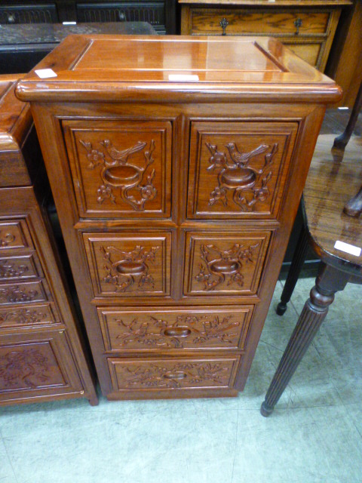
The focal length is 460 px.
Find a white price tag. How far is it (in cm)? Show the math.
Pixel: (183, 78)
Edges: (168, 77), (198, 78)
Size in the image = sqrt((198 - 168)**2 + (78 - 77)**2) = 30 px
Real size ~ 5.5 cm
Distance = focal length * real size / size in the image = 460 * 5.5 / 30 = 84.3 cm
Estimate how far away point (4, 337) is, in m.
1.192
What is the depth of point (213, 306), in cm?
118.6
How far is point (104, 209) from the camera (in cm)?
96.8
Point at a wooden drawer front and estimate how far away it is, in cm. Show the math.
Pixel: (173, 328)
Edges: (102, 330), (247, 327)
Size in the image = sqrt((247 - 102)**2 + (330 - 327)**2) = 145 px
Real size ~ 38.5 cm
Distance = focal length * real size / size in the image = 460 * 38.5 / 145 = 122.1 cm
